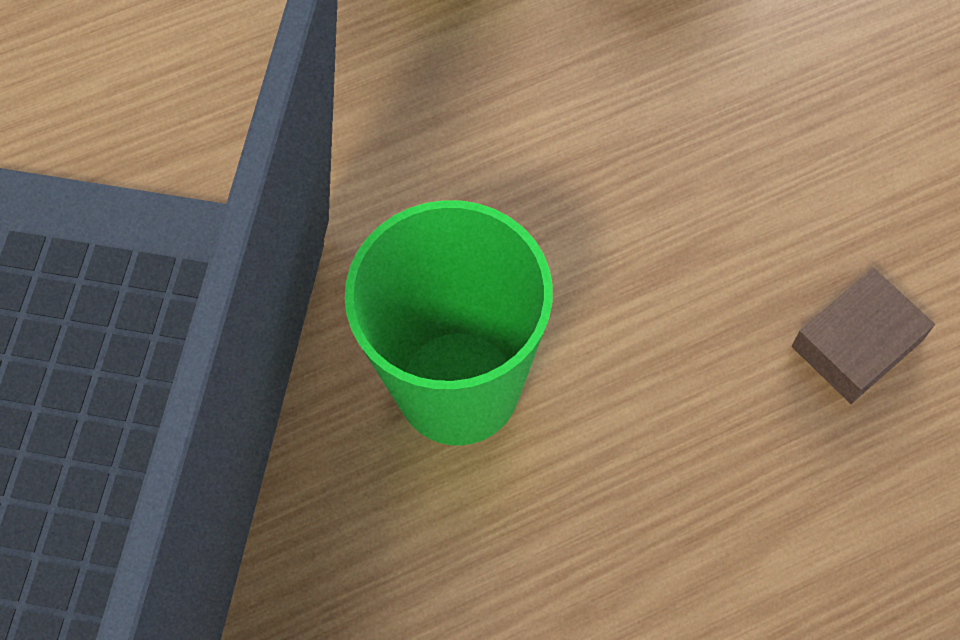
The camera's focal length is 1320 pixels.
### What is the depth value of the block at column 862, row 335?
0.526m

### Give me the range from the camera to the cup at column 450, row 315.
0.531m

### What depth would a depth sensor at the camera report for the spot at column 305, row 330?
0.550m

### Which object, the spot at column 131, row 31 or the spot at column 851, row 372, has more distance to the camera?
the spot at column 131, row 31

